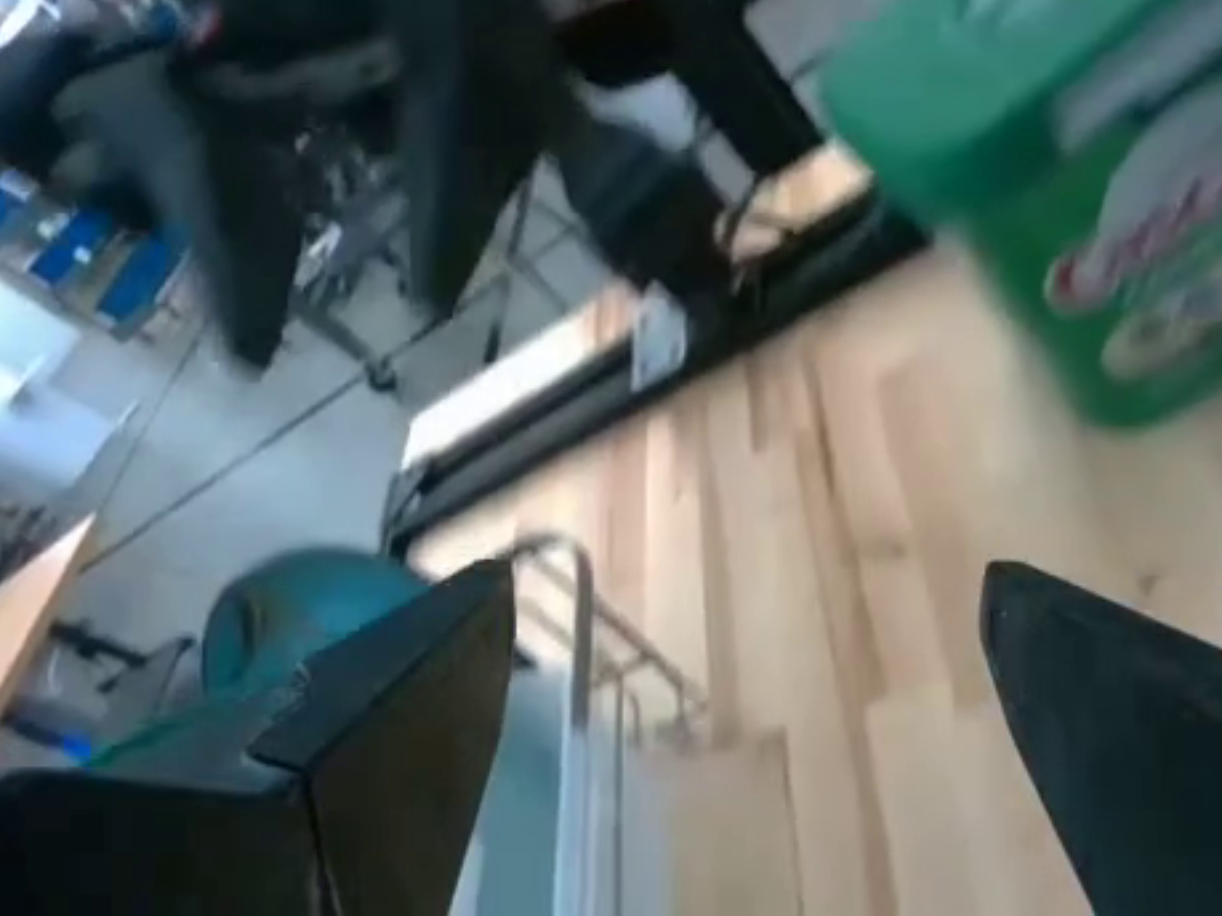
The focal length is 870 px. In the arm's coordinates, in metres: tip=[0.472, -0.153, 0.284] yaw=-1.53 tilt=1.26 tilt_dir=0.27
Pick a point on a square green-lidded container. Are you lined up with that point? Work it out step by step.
Square green-lidded container: at (1146, 174)
Spot straight below the gripper: below the image
Gap right in the image ≈ 0.103 m
Gap up in the image ≈ 0.217 m
Image right, in the arm's axes = (cos(yaw), sin(yaw)) = (cos(-1.53), sin(-1.53)) = (0.041, -0.999)
Image up, in the arm's axes = (-sin(yaw), cos(yaw)) = (0.999, 0.041)
Move = gap right · image right + gap up · image up = 0.103 · (0.041, -0.999) + 0.217 · (0.999, 0.041) = (0.221, -0.094) m
Goal = tip + move = (0.472, -0.153) + (0.221, -0.094) = (0.693, -0.247) m
Distance to move = √(0.221² + (-0.094)²) = 0.240 m
Lined up (within 0.02 m)? 0.240 ≥ 0.02, so no
